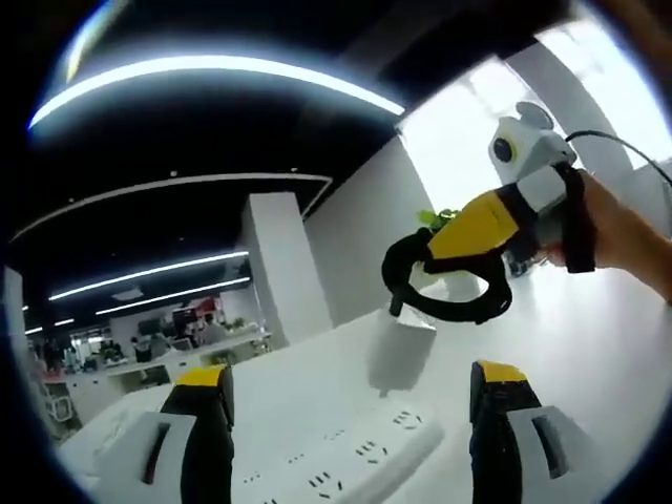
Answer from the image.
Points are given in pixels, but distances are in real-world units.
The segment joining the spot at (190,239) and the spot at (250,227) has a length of one hundred sixty-two centimetres.
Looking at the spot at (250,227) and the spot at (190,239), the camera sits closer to the spot at (250,227).
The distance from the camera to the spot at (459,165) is one hundred eighty-nine centimetres.
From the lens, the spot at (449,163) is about one hundred ninety-six centimetres away.
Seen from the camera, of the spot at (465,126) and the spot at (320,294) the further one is the spot at (320,294).
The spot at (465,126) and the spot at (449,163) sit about forty-six centimetres from each other.
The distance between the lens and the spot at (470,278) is seventy-four centimetres.
